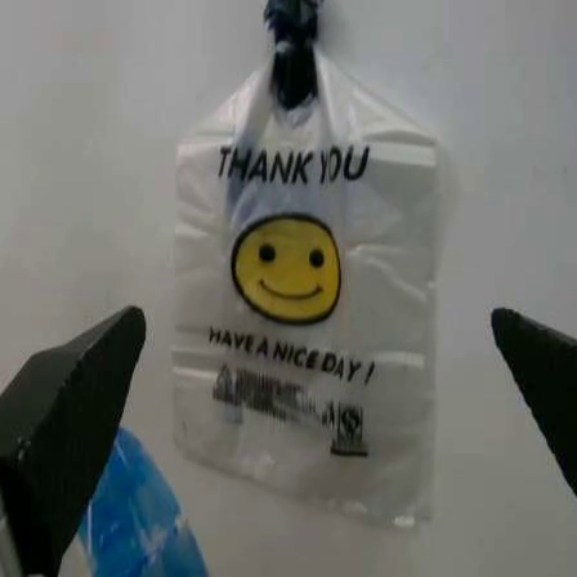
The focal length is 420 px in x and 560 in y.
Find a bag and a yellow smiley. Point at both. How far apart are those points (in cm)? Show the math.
Bag: pixel (305, 359), depth ≈ 44.0 cm
Yellow smiley: pixel (285, 256), depth ≈ 44.4 cm
Difference across the image ≈ 8.4 cm
Depth difference = 44.4 − 44.0 = 0.4 cm
Distance = √(difference across the image² + depth difference²) = √(8.4² + 0.4²) = 8.4 cm
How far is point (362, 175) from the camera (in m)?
0.390
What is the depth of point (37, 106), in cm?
60.2
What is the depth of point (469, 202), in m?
0.375
